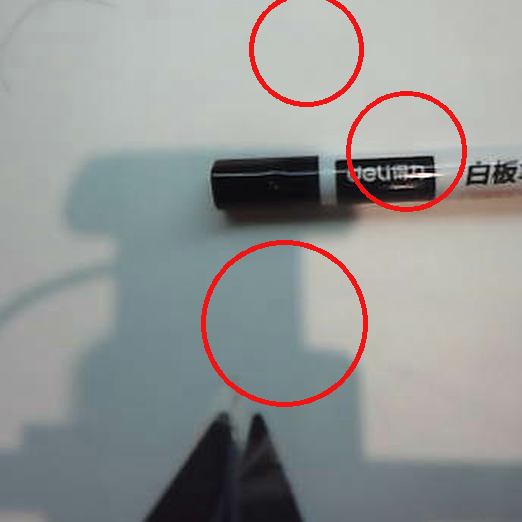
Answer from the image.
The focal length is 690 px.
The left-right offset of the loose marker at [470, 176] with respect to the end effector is 5.4 centimetres right.
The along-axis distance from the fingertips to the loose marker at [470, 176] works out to 10.2 centimetres.
